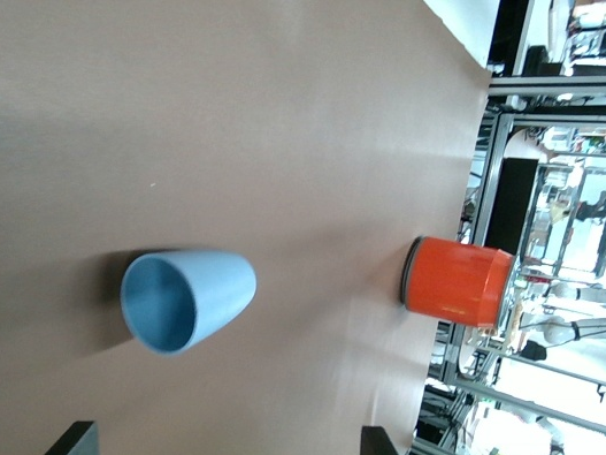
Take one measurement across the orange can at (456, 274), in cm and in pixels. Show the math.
Real span ≈ 16.3 cm
Edge pixels: (445, 320), (463, 245)
Span in pixels = sqrt((463 - 445)^2 + (320 - 245)^2) = 77 px
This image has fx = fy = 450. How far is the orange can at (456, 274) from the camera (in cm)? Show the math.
Distance from the camera = focal length * real span / span in pixels = 450 * 16.3 / 77 = 95.3 cm
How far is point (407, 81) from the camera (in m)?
0.754
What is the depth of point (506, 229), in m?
1.850
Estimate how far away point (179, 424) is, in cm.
44.4
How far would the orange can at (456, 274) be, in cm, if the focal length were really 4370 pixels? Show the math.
Distance from the camera = focal length * real span / span in pixels = 4370 * 16.3 / 77 = 925.1 cm
